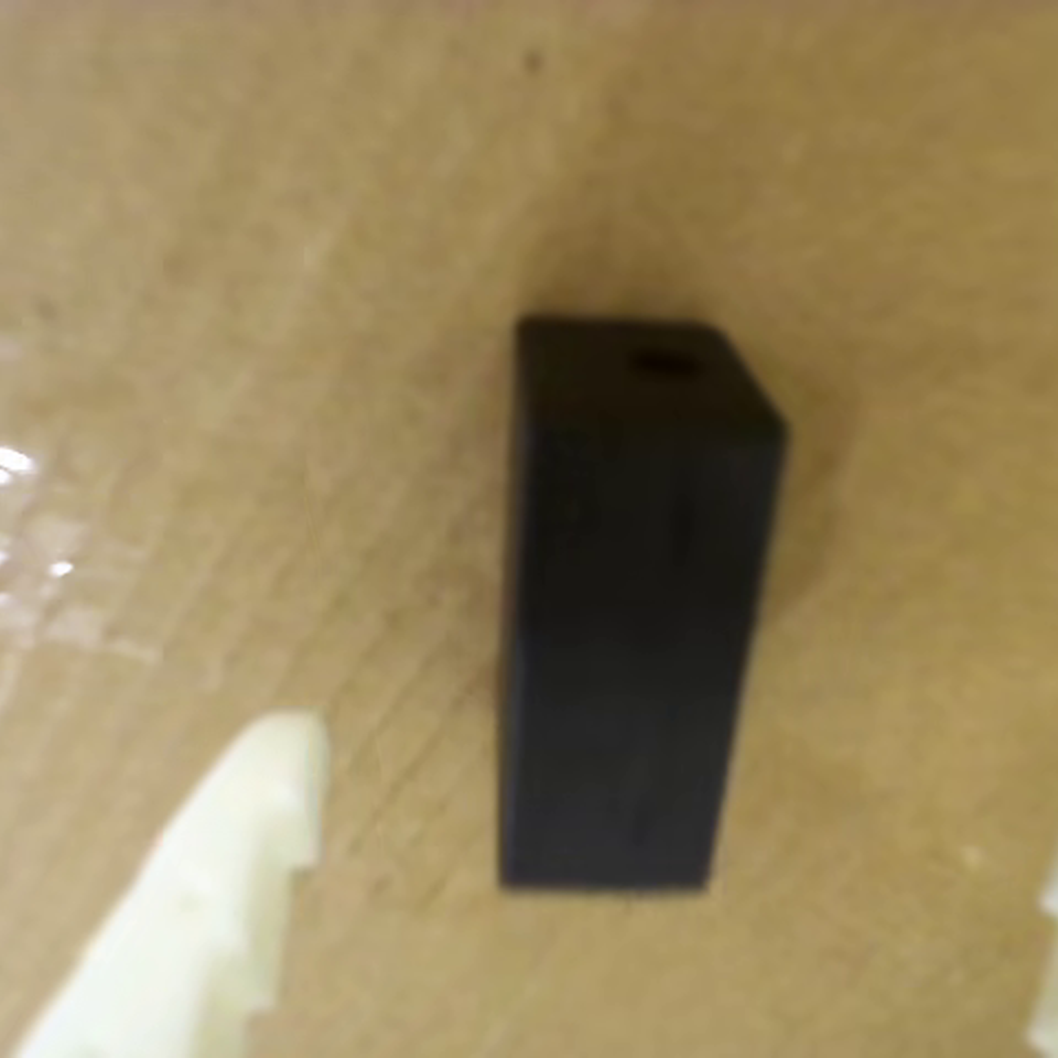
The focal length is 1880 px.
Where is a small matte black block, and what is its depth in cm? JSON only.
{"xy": [646, 435], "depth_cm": 12.8}
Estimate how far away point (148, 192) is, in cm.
14.3
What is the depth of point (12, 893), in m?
0.168
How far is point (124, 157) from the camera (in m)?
0.142
